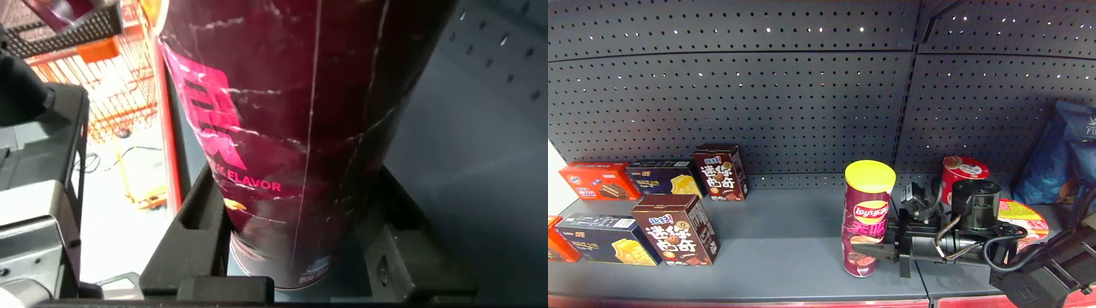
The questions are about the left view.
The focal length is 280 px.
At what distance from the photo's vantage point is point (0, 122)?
383 millimetres

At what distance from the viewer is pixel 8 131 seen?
0.390m

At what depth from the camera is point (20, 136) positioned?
38.6 cm

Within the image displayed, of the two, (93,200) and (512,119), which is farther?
(93,200)

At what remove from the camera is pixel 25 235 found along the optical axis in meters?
0.320

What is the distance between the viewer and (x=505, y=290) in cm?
17.8

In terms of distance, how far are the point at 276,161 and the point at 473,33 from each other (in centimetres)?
30.1

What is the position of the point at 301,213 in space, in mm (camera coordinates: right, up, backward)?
(7, -16, -76)

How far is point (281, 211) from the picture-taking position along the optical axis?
0.075 m

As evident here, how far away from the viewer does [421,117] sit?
26.4 cm

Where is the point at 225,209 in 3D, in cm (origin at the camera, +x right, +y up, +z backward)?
(-1.6, -1.8, -9.2)

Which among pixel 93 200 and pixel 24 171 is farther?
pixel 93 200

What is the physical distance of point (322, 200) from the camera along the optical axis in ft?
0.235

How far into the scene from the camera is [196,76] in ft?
0.163

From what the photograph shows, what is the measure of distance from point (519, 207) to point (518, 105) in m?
0.092

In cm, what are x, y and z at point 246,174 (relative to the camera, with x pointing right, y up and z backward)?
(-0.7, -0.5, -6.7)

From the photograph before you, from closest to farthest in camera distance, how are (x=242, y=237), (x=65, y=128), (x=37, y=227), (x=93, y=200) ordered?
(x=242, y=237), (x=37, y=227), (x=65, y=128), (x=93, y=200)

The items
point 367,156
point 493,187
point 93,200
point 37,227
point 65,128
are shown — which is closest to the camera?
point 367,156

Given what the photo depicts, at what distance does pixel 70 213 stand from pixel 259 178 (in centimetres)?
38.2

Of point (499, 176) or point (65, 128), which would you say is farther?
point (65, 128)

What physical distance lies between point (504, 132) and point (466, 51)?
0.291 ft

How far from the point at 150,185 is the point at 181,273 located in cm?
127.6

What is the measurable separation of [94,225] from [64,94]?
953mm
